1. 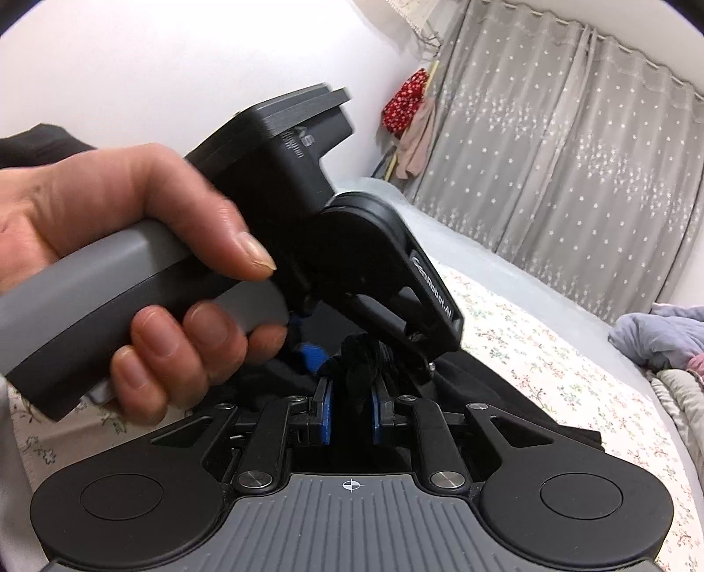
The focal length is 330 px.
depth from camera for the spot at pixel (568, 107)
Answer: roughly 155 cm
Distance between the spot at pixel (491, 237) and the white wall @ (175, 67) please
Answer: roughly 207 cm
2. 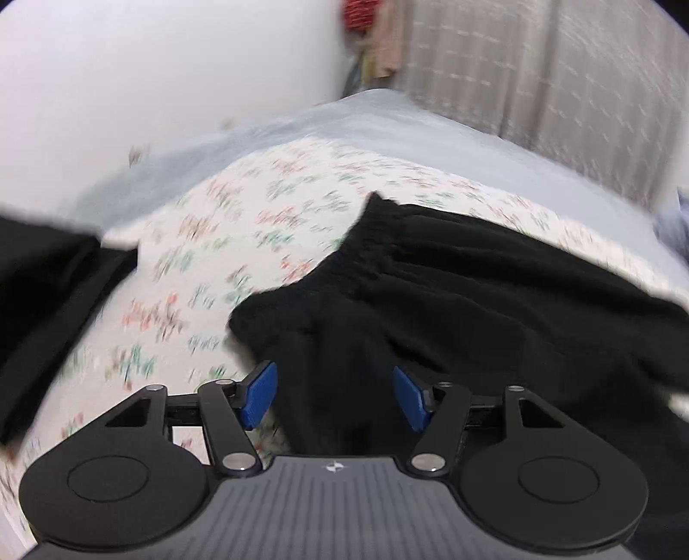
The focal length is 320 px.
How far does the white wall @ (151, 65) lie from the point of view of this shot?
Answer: roughly 79 cm
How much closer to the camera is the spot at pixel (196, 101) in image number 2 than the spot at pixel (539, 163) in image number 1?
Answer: 69 cm
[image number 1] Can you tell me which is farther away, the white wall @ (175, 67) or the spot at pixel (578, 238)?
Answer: the spot at pixel (578, 238)
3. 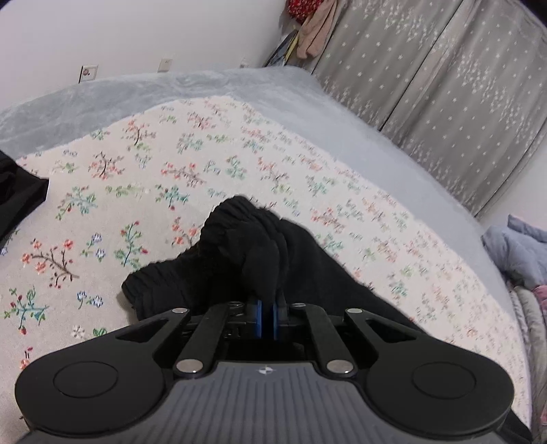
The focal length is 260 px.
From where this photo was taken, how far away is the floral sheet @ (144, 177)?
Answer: roughly 27 cm
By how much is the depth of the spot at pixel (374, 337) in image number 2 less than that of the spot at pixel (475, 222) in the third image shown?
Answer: 83 cm
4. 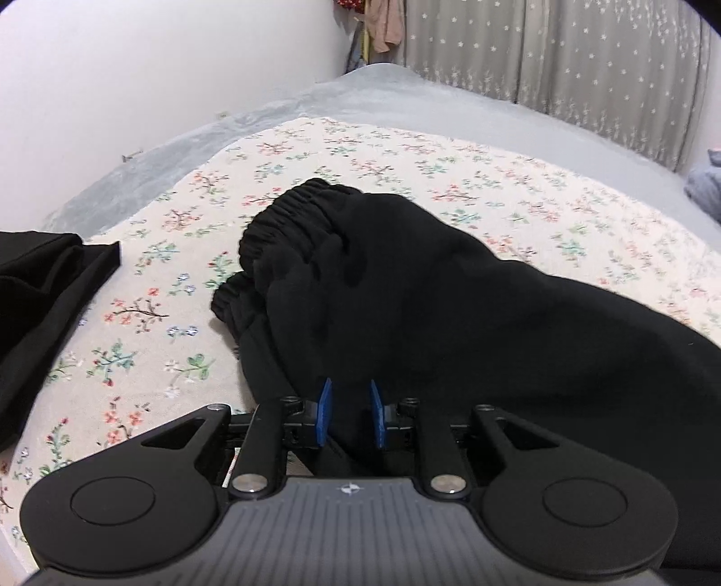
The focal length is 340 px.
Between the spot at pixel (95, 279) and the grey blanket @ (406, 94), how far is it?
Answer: roughly 91 cm
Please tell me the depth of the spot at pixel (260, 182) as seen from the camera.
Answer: roughly 38 cm
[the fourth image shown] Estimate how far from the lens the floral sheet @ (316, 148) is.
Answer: roughly 44 cm
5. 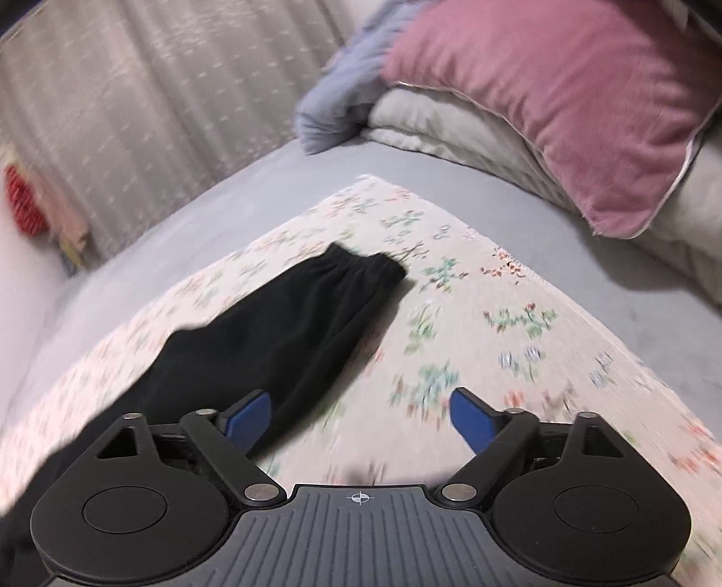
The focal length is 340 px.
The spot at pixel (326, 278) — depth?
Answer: roughly 28 cm
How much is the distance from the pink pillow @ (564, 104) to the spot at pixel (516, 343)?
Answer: roughly 15 cm
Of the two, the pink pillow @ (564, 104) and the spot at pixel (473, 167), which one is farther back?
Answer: the spot at pixel (473, 167)
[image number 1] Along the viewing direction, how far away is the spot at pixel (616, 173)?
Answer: roughly 152 cm
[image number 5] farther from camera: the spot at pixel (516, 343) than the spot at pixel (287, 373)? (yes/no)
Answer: no
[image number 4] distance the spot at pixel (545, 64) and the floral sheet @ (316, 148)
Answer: roughly 191 cm
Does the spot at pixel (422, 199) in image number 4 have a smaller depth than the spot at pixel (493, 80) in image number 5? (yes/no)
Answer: no
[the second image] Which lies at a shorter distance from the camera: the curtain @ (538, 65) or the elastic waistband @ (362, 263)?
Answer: the elastic waistband
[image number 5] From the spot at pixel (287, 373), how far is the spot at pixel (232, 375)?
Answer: roughly 5 cm
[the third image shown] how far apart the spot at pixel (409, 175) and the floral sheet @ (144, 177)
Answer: roughly 88 cm
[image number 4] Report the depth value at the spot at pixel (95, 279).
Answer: roughly 24 cm
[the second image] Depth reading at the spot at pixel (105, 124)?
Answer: roughly 76 cm
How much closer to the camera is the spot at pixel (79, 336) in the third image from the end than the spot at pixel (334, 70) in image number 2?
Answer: 158 cm
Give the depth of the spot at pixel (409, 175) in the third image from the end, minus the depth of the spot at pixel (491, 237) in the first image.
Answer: -121 cm
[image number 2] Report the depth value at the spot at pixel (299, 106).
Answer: roughly 164 cm
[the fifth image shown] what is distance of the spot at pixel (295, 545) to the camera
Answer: roughly 4 cm
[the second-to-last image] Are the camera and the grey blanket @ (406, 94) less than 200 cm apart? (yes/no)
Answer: yes
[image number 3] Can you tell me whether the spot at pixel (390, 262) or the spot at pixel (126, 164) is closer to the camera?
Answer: the spot at pixel (126, 164)
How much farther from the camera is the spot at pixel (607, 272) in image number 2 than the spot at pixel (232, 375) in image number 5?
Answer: 8 cm
